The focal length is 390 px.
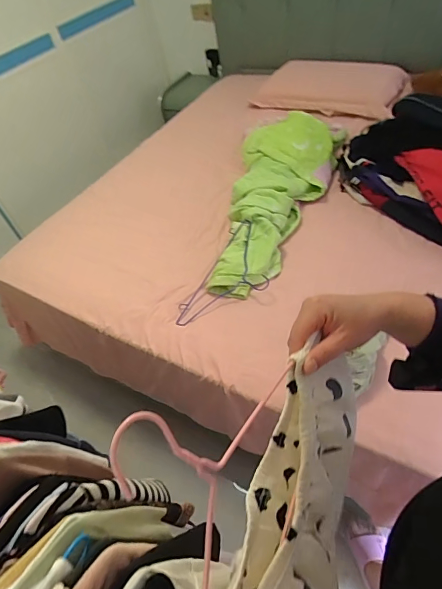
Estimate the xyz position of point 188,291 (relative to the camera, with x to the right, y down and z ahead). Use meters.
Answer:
(-0.106, -0.011, 1.285)

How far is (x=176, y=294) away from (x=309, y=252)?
1.587 feet

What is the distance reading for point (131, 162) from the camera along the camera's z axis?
66.96 inches

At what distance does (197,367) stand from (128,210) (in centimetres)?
74.4

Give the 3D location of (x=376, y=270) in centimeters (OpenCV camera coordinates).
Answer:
(51.9, -7.9, 130.9)

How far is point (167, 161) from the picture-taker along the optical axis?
5.825 feet

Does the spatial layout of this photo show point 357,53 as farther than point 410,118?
Yes

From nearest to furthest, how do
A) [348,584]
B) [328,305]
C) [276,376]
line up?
[328,305] → [276,376] → [348,584]

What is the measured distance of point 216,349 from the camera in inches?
44.07

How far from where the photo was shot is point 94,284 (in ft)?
4.355

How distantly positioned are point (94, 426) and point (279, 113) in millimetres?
1728

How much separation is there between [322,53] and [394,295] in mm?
2053

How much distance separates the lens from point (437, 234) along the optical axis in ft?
3.954

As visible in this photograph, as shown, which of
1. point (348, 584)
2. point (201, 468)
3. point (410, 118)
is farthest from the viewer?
point (410, 118)

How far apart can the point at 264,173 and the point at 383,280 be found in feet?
1.891

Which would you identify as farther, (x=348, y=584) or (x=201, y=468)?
(x=348, y=584)

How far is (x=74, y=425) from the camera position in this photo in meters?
1.668

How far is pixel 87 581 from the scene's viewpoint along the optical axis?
407 mm

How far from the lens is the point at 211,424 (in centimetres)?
132.2

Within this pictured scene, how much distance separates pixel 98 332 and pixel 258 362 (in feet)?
1.846

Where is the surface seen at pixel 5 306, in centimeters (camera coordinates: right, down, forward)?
(-92.4, 5.2, 168.1)

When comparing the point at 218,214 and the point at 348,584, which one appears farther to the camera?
the point at 218,214

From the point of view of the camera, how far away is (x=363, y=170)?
1389 millimetres
